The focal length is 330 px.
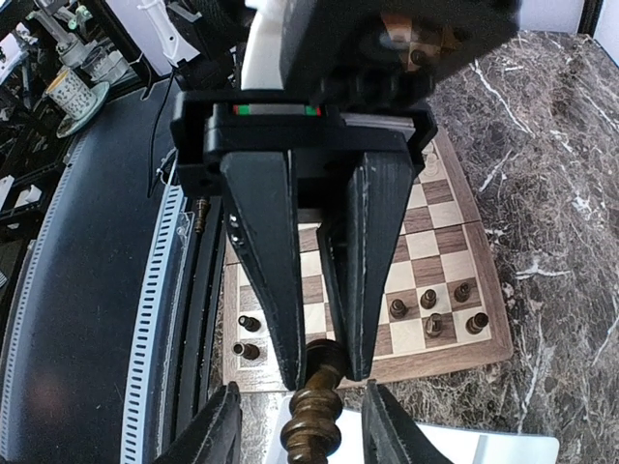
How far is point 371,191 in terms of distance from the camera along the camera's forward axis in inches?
4.16

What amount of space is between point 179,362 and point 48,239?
43.8 cm

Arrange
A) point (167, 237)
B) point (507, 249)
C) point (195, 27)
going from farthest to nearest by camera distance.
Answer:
point (167, 237)
point (507, 249)
point (195, 27)

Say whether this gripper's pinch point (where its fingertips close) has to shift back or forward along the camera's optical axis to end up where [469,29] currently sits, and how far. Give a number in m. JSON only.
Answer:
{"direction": "back", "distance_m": 0.047}

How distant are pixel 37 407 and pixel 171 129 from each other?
0.588m

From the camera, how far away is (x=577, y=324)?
256 mm

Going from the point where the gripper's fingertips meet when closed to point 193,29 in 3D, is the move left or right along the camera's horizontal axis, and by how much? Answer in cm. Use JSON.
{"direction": "left", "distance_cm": 6.4}

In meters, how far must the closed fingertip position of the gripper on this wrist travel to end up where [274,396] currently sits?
0.255

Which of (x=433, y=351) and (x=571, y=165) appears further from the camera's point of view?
(x=571, y=165)

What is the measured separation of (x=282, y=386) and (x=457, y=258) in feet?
0.698

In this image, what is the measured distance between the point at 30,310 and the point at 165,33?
54.9 centimetres

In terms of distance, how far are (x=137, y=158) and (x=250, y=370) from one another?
448mm

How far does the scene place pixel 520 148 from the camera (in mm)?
362

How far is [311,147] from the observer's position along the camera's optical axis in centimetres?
10.2

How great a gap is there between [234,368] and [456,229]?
26.9 centimetres

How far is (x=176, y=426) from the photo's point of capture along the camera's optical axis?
0.326 m

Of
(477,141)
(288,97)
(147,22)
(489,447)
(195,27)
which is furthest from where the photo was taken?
(147,22)

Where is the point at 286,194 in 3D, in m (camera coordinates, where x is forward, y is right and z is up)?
(0.100, -0.004, 0.012)

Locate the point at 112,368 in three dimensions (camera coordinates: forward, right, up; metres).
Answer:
(0.378, -0.257, -0.186)

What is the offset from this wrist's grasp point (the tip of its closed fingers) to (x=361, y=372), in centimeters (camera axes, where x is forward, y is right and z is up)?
(1.3, 2.1, 0.4)

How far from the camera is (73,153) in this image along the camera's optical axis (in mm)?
661

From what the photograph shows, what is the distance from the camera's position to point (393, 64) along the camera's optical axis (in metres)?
0.066

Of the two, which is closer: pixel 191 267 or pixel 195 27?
pixel 195 27

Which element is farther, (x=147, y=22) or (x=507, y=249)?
(x=147, y=22)

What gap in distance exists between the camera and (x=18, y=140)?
216.3 cm

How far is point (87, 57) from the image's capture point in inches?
31.25

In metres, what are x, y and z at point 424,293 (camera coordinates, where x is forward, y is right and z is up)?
(0.288, 0.114, -0.056)
